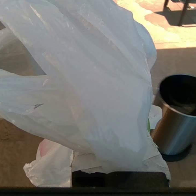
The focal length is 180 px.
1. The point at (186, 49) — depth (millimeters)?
1293
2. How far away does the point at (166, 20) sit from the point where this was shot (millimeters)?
1621
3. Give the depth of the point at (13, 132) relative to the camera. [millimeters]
858
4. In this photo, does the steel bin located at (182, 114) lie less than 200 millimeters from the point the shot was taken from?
no
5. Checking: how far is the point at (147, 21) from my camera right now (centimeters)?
160.7
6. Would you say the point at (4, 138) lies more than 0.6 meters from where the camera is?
yes
